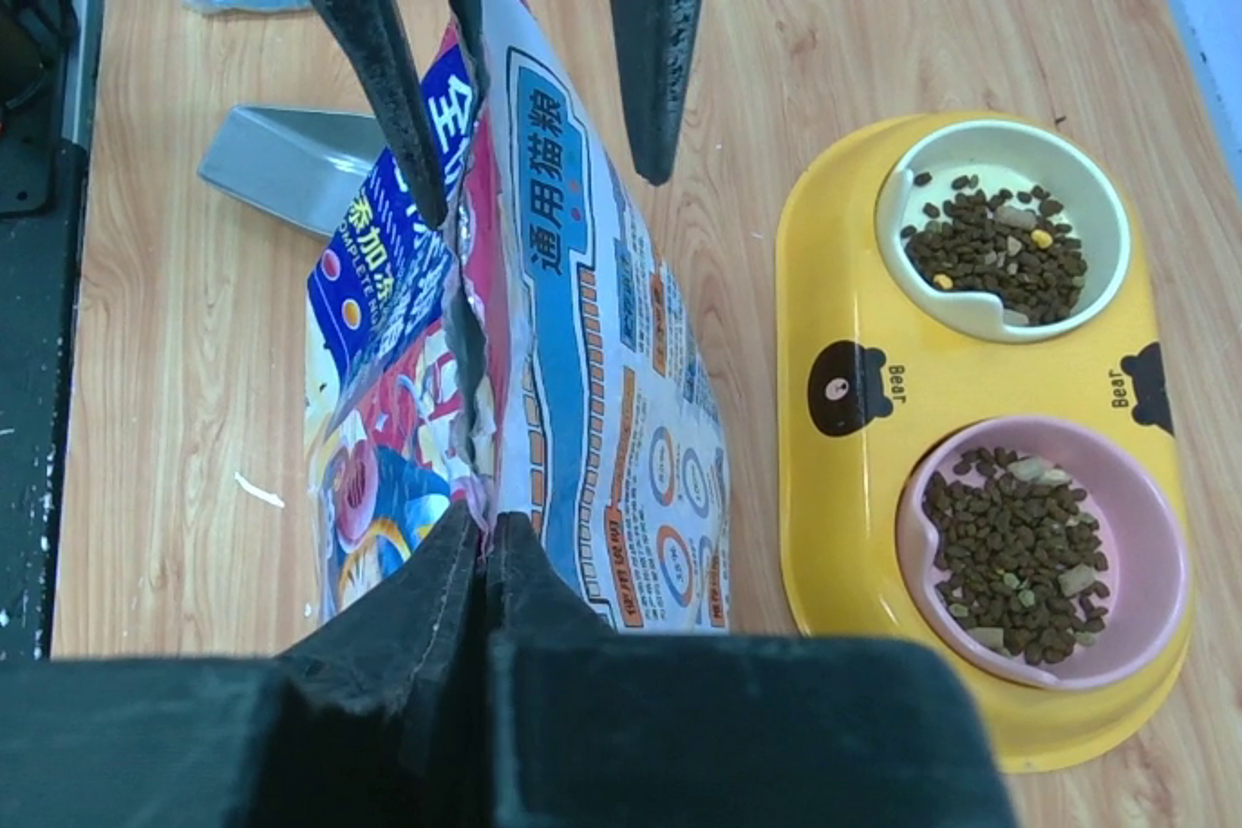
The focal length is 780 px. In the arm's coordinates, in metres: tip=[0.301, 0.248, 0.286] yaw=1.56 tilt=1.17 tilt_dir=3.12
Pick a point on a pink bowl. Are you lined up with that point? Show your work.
Pink bowl: pixel (1143, 577)
Spot straight below the gripper: (500, 611)
Offset right in the picture: about 0.310 m
Offset up in the picture: about 0.011 m
Picture right, in the arm's axes = (cos(yaw), sin(yaw)) = (cos(1.56), sin(1.56)) = (0.011, 1.000)
Picture up, in the arm's axes = (-sin(yaw), cos(yaw)) = (-1.000, 0.011)
Move = offset right * picture right + offset up * picture up = 0.310 * (0.011, 1.000) + 0.011 * (-1.000, 0.011) = (-0.008, 0.310) m
New position = tip + move = (0.301, 0.248) + (-0.008, 0.310) = (0.293, 0.558) m
Length of the move = sqrt((-0.008)^2 + 0.310^2) = 0.310 m
Lined up (within 0.02 m)? 0.310 >= 0.02, so no
